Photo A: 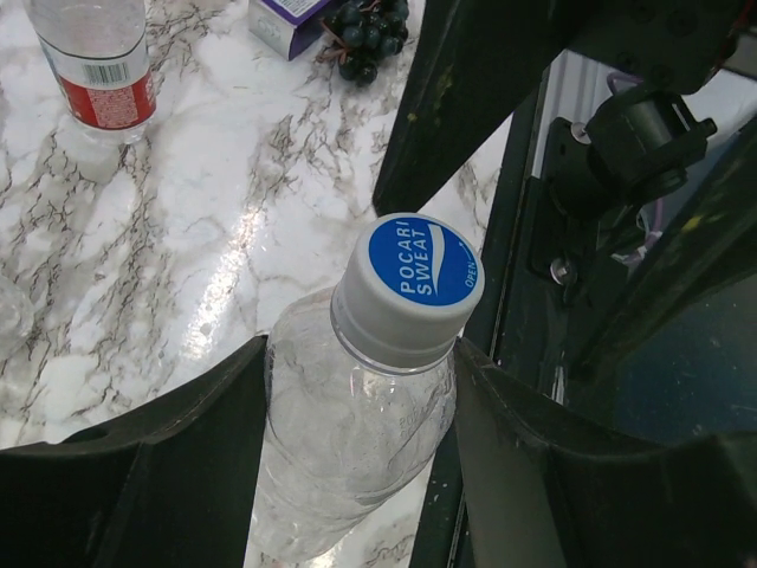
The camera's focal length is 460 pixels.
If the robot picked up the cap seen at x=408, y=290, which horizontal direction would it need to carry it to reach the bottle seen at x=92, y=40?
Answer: Left
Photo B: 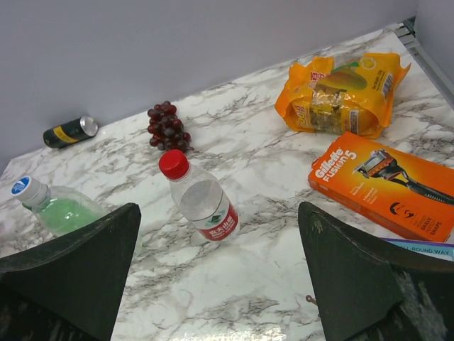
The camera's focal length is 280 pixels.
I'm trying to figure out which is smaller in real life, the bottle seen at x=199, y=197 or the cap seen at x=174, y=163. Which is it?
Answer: The cap
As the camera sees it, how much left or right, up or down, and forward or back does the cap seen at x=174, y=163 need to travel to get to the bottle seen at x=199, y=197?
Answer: 1.0 inches right, 1.6 inches down and 1.4 inches forward
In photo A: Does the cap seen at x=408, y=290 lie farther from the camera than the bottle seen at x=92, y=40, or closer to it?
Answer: Closer
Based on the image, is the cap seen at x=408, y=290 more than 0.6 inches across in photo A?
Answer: Yes
